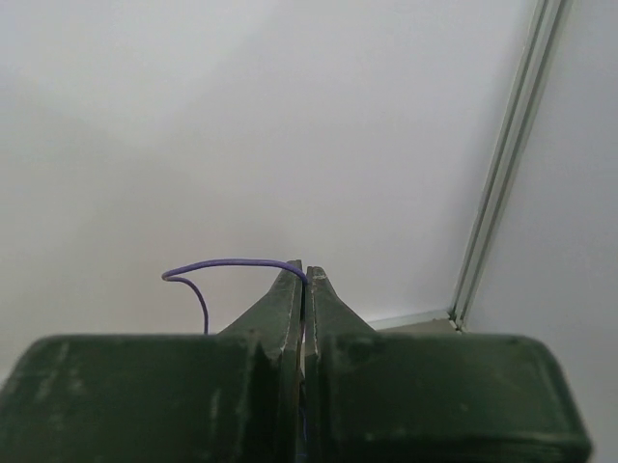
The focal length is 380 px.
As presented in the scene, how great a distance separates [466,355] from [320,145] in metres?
0.55

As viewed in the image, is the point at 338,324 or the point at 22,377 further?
the point at 338,324

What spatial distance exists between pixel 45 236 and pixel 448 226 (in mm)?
663

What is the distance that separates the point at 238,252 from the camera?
2.080 ft

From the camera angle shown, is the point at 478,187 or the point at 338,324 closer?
the point at 338,324

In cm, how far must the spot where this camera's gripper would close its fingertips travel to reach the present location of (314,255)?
52.2

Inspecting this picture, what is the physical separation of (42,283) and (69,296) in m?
0.04

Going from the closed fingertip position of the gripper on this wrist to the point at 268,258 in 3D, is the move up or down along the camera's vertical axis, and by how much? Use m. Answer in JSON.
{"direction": "down", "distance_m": 0.030}

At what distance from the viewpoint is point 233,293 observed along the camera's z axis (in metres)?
0.68

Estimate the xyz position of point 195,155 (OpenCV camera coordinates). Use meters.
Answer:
(-0.163, -0.106, 0.533)

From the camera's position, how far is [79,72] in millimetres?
453

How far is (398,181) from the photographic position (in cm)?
62.6

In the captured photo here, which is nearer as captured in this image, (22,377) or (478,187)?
(22,377)

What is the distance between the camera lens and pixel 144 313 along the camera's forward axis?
2.172 ft

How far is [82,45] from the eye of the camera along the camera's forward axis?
1.443 feet

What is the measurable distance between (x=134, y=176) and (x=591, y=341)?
674 mm

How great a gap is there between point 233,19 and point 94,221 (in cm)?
34.6

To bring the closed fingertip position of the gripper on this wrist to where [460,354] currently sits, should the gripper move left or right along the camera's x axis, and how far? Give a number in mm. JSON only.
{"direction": "right", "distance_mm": 16}

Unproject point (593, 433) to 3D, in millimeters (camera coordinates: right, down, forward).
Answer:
(391, 281, 519)

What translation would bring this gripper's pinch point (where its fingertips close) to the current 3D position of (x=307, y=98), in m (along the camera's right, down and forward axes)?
(-0.001, -0.201, 0.373)

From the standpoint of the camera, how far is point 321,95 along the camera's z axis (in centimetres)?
52.4

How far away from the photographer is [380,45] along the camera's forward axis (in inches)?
19.91

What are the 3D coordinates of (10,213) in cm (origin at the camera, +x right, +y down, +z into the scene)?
(-42.0, -2.4, 52.2)

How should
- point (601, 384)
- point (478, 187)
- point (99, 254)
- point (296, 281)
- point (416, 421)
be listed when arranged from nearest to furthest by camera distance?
1. point (416, 421)
2. point (296, 281)
3. point (601, 384)
4. point (99, 254)
5. point (478, 187)

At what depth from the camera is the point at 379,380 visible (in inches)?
1.24

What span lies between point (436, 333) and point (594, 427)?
0.940 feet

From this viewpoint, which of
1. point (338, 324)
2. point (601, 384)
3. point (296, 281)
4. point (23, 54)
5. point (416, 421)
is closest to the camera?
point (416, 421)
